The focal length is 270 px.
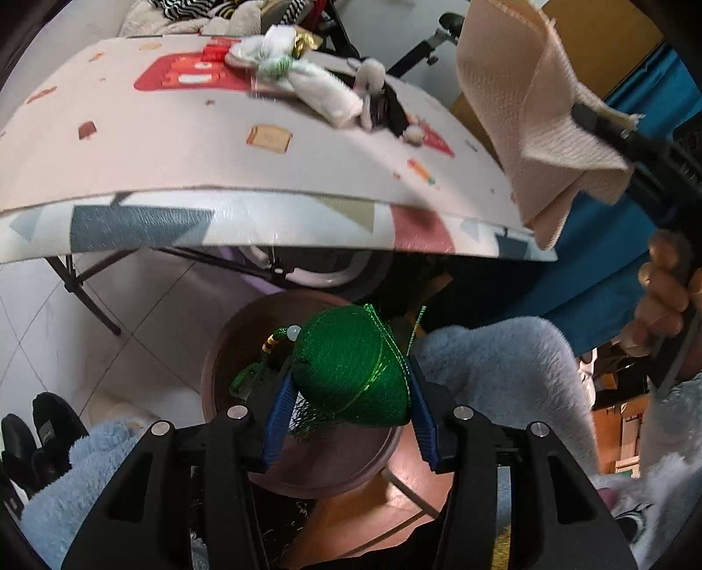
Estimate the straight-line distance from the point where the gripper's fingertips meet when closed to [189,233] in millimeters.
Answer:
131

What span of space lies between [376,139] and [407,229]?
0.462ft

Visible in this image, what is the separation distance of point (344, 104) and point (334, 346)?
26.9 cm

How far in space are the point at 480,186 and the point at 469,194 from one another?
0.066 metres

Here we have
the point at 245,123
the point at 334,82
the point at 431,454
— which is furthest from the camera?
the point at 334,82

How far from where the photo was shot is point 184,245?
0.506ft

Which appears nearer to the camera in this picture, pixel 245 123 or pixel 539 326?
pixel 245 123

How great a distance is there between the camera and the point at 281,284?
1.651 ft

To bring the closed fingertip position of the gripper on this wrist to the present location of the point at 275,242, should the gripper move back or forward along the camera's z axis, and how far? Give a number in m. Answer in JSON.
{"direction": "forward", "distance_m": 0.054}

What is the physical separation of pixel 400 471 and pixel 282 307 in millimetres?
583

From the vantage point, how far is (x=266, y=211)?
18.3 centimetres

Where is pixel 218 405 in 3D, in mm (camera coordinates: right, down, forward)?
(-143, 124, 251)

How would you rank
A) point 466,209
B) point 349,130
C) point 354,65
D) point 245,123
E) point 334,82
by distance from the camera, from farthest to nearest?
point 354,65 > point 466,209 > point 349,130 > point 334,82 > point 245,123

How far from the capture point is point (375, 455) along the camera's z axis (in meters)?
0.296

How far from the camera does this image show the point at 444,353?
405 millimetres

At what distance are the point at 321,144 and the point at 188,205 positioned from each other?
149 mm

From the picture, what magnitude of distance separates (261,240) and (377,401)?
134 mm

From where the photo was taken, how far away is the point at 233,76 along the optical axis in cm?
24.6

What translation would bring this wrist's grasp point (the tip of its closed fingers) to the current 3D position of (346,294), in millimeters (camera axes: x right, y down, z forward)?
(-5, -29, 439)

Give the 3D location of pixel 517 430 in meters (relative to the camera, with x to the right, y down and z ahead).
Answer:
(0.056, 0.046, 0.068)

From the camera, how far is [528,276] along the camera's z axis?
519 millimetres

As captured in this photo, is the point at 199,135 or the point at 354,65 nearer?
the point at 199,135

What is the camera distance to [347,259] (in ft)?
1.928

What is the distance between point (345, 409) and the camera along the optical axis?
0.099 m

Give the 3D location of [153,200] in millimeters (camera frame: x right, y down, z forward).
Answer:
(-136, -63, 143)

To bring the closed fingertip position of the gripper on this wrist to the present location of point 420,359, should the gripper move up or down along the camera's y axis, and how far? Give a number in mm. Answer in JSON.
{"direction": "down", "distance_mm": 83}

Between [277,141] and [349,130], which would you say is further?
[349,130]
